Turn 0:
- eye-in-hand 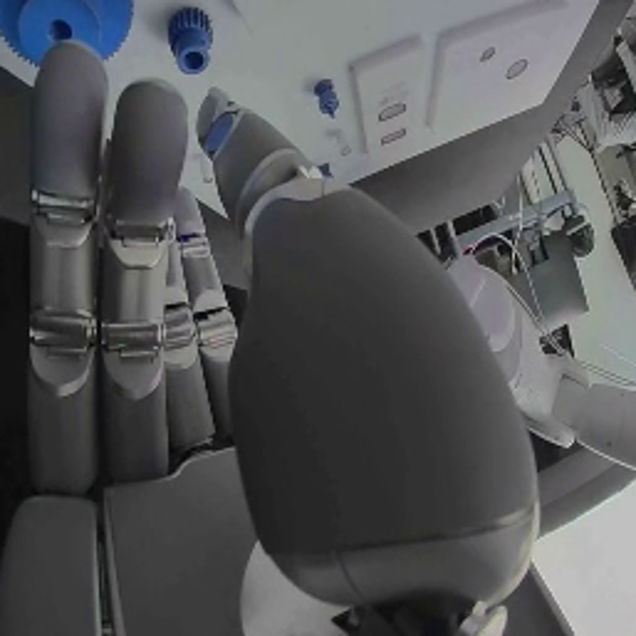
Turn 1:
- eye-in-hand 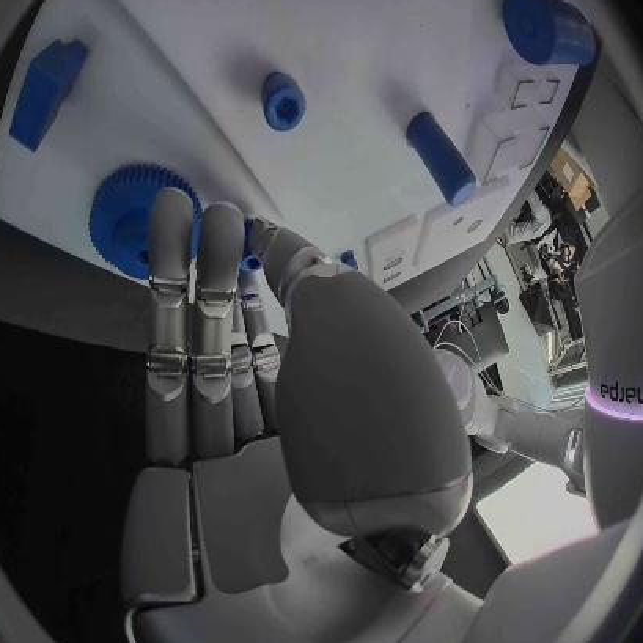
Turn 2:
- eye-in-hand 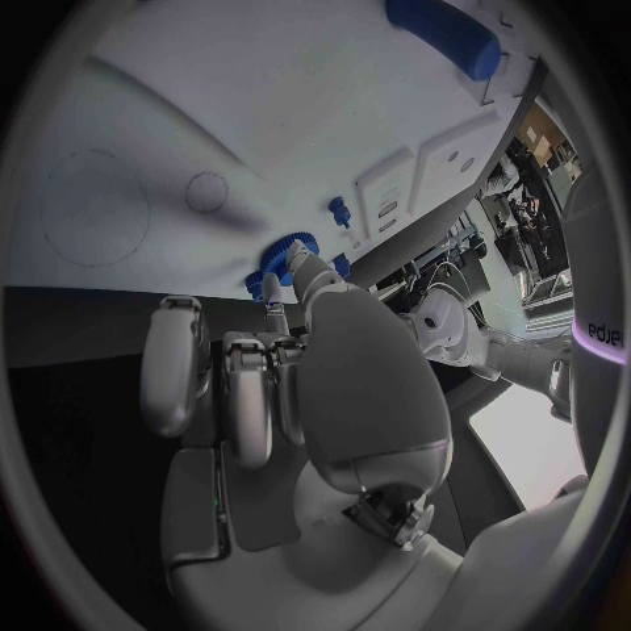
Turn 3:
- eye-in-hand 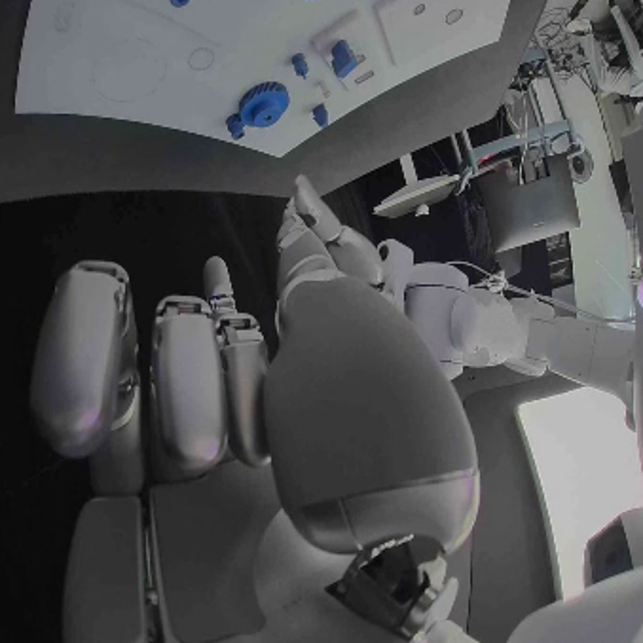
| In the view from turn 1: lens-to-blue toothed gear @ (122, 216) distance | 62 mm |
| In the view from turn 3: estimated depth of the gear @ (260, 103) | 234 mm |
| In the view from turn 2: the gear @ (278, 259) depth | 150 mm |
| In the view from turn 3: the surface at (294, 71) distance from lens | 205 mm |
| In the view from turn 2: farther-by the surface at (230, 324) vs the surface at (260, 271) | 98 mm |
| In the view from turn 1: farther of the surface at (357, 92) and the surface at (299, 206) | The surface at (299, 206) |
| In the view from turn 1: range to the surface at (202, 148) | 69 mm |
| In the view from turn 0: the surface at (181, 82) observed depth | 156 mm |
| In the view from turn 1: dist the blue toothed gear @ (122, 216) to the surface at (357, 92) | 109 mm |
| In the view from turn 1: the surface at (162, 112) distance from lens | 49 mm |
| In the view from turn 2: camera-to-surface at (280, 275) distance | 163 mm |
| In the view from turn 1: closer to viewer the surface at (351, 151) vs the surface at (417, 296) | The surface at (351, 151) |
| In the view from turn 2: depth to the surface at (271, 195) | 100 mm |
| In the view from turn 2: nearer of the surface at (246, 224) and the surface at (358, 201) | The surface at (246, 224) |
